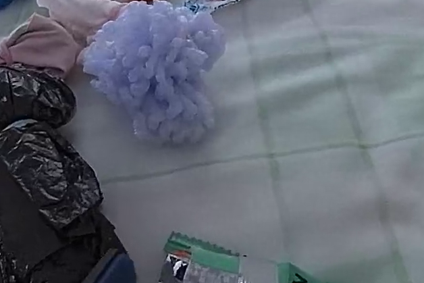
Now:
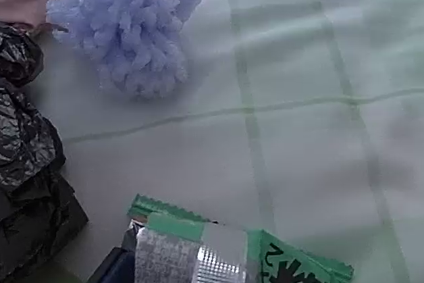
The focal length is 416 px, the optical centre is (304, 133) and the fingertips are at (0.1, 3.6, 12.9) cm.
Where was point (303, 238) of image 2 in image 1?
[323, 269]
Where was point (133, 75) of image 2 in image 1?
[166, 123]
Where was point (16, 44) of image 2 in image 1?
[52, 89]
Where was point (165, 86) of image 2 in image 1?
[195, 132]
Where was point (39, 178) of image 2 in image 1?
[85, 217]
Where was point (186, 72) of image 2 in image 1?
[214, 120]
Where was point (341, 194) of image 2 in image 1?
[355, 229]
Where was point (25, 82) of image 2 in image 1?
[61, 124]
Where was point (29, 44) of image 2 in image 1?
[64, 90]
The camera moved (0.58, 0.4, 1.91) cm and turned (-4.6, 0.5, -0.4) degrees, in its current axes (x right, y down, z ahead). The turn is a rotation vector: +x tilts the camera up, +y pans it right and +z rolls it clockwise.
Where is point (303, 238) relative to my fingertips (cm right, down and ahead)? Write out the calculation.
Same point in image 1: (323, 269)
Lens distortion: too large to triangulate
Depth ≈ 14.0 cm
Right of the camera = (x - centre x) · depth / focal length = (303 - 304) · 14.0 / 416 = 0.0 cm
Down from the camera = (y - centre y) · depth / focal length = (238 - 133) · 14.0 / 416 = 3.5 cm
From the fingertips = (right, down, depth) - fingertips = (0.0, 3.5, 14.0) - (0.1, 3.6, 12.9) = (-0.1, -0.1, 1.1) cm
Would closing now pinch that exact spot? maybe
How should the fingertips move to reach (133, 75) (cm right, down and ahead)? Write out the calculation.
Same point in image 1: (166, 123)
Lens distortion: too large to triangulate
Depth ≈ 14.7 cm
Right of the camera ≈ -6.5 cm
Down from the camera ≈ -2.2 cm
From the fingertips = (right, down, depth) - fingertips = (-6.5, -2.2, 14.7) - (0.1, 3.6, 12.9) = (-6.6, -5.8, 1.8) cm
Would closing now pinch that exact spot? no
